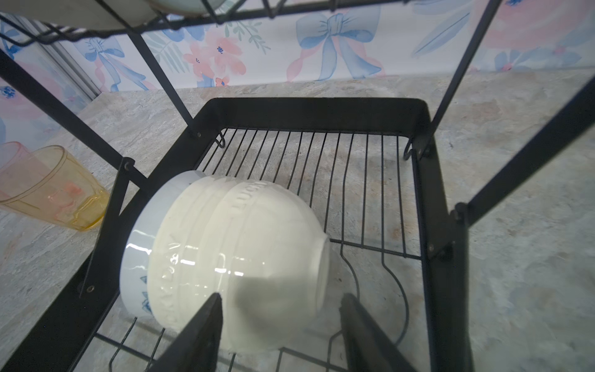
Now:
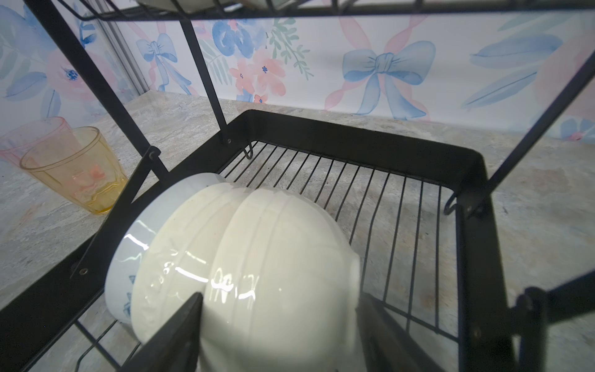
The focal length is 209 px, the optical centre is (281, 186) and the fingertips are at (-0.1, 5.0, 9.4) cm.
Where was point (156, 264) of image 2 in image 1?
[163, 258]
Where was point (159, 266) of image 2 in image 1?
[166, 259]
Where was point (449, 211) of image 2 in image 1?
[407, 156]
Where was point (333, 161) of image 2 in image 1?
[302, 132]
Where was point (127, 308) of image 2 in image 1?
[146, 304]
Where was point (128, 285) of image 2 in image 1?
[141, 285]
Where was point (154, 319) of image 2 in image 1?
[173, 303]
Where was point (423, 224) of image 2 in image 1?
[386, 171]
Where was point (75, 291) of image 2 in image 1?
[87, 308]
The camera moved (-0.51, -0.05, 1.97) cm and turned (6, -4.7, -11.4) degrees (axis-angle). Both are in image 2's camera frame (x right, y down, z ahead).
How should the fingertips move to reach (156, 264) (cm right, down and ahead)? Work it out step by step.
Same point in image 1: (163, 258)
Lens distortion: small
Corrected for the turn = (163, 258) rotated by (-6, 4.7, 11.4) degrees = (167, 256)
Disparity in x = 167 - 156 = 11 px
Pixels from centre = 167 - 281 = -114 px
Depth = (focal length * move right - pixels from centre * move ahead) / disparity = (209 * (-0.51) - (-114) * 1.97) / 11 = (-106.59 - (-224.58)) / 11 = 117.99 / 11 = 10.7 cm
Right of the camera ≈ -6.4 cm
Down from the camera ≈ 3.7 cm
From the fingertips = (right, down, depth) - fingertips = (-6.4, 3.7, 10.7) - (-0.1, 5.0, 9.4) = (-6.3, -1.3, 1.3) cm
Would closing now pinch that exact spot? no
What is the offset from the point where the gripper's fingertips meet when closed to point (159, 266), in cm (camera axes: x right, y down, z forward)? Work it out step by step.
Same point in image 1: (166, 259)
Lens distortion: small
Corrected for the turn = (166, 259) rotated by (-6, 4.7, 11.4) degrees = (170, 258)
Disparity in x = 170 - 159 = 11 px
Pixels from centre = 170 - 281 = -111 px
Depth = (focal length * move right - pixels from centre * move ahead) / disparity = (209 * (-0.51) - (-111) * 1.97) / 11 = (-106.59 - (-218.67)) / 11 = 112.08 / 11 = 10.2 cm
Right of the camera ≈ -6.0 cm
Down from the camera ≈ 3.6 cm
From the fingertips = (right, down, depth) - fingertips = (-6.0, 3.6, 10.2) - (-0.1, 5.0, 9.4) = (-5.9, -1.4, 0.8) cm
Would closing now pinch that exact spot? no
